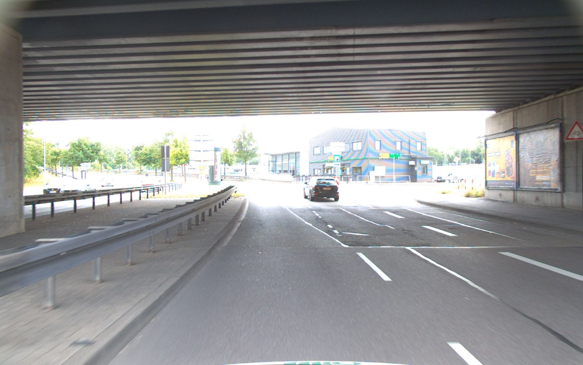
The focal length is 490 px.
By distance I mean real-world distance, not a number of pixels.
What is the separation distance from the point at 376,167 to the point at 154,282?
63.8 meters

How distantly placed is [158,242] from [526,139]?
19863mm

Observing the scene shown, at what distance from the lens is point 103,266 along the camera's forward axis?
7.73 m

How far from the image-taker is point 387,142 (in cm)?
7013

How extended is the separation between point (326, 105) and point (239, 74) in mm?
8974

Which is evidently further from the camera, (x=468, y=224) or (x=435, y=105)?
(x=435, y=105)

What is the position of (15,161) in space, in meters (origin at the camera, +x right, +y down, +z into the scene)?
(-6.69, -0.41, 11.68)

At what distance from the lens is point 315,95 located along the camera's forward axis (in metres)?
24.5

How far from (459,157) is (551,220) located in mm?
24158

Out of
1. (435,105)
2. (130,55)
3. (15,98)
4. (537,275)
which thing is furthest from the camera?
(435,105)

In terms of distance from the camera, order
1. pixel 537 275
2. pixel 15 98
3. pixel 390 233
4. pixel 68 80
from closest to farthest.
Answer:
pixel 537 275 < pixel 15 98 < pixel 390 233 < pixel 68 80

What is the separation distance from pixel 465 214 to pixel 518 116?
7164 mm

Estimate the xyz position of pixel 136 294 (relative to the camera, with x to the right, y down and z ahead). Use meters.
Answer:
(-1.93, 1.33, 5.92)

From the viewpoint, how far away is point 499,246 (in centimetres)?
1145

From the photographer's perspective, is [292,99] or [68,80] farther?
[292,99]

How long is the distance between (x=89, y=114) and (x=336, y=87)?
1594 cm

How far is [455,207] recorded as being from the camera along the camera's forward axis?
77.0 feet

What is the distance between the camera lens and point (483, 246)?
11.7m

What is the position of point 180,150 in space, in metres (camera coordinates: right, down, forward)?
(-18.22, -4.36, 77.23)

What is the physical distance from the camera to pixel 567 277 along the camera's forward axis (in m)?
7.91

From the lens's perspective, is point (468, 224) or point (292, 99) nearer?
point (468, 224)

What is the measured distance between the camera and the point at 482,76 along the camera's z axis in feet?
63.4

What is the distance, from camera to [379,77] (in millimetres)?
18889
